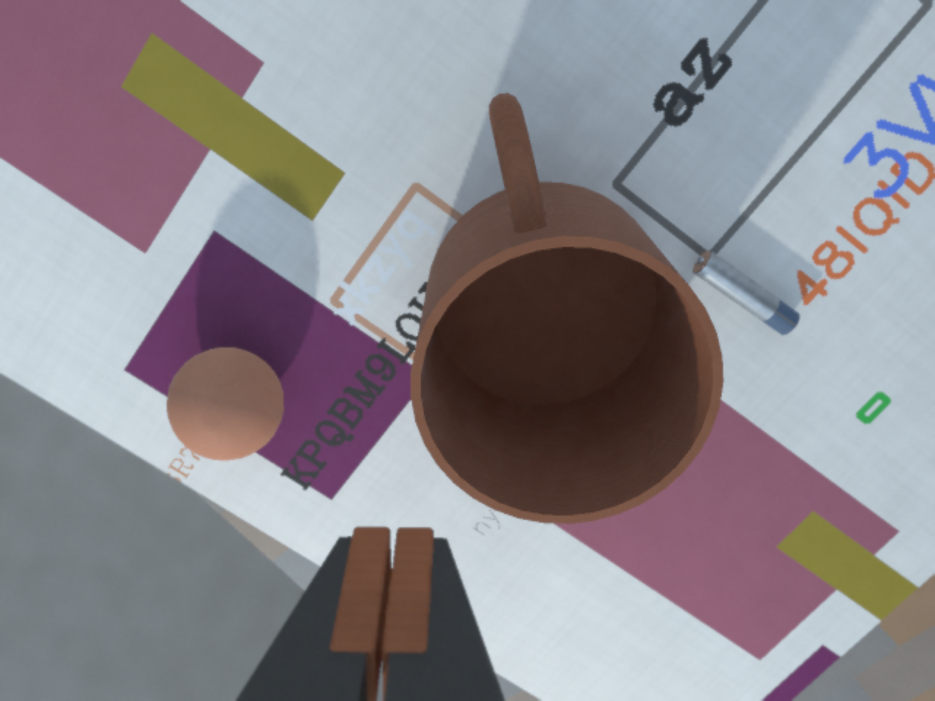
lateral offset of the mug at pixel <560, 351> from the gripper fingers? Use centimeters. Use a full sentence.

The lateral offset of the mug at pixel <560, 351> from the gripper fingertips is 4.8 cm right.

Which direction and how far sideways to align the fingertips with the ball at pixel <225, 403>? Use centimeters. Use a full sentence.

The lateral shift required before the jaws line up with the ball at pixel <225, 403> is 7.4 cm left.

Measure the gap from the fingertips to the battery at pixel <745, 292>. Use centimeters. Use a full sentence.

The straight-line distance between the gripper tips and the battery at pixel <745, 292> is 22.0 cm.

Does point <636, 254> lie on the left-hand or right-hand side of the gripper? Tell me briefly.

Relative to the gripper, point <636, 254> is on the right.

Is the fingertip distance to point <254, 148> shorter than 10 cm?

No.

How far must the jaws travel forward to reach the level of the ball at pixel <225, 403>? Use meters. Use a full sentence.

Along where the gripper points, the separation between its tips and the ball at pixel <225, 403> is 0.156 m.

